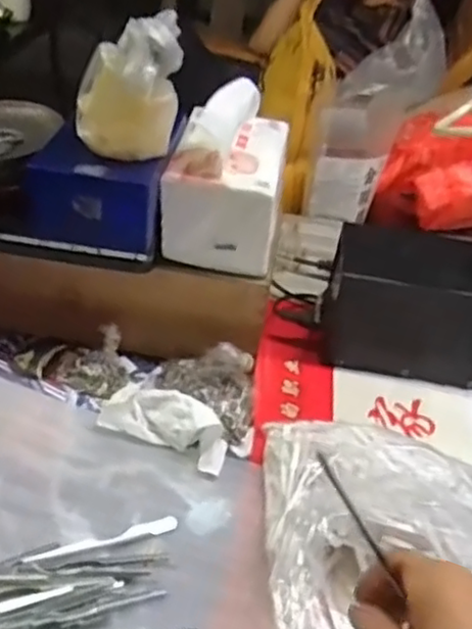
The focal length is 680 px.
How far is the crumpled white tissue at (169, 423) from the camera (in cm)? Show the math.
Opposite edges: (102, 403), (225, 458)
Actual span ≈ 10.3 cm
Apparent span = sqrt((225 - 102)^2 + (458 - 403)^2) = 135 px
Distance from the camera = focal length * actual span / apparent span = 680 * 10.3 / 135 = 51.9 cm
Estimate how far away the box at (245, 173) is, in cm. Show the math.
Opposite edges: (240, 77), (211, 270)
Actual span ≈ 16.1 cm
Apparent span = sqrt((240 - 211)^2 + (270 - 77)^2) = 195 px
Distance from the camera = focal length * actual span / apparent span = 680 * 16.1 / 195 = 56.1 cm
